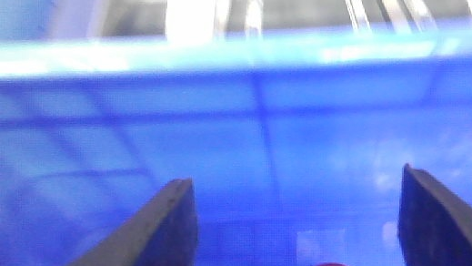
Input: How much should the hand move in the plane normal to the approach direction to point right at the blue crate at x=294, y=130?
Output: Go 1 mm left and 23 mm down.
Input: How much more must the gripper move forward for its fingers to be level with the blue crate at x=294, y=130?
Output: Close to 90 mm.
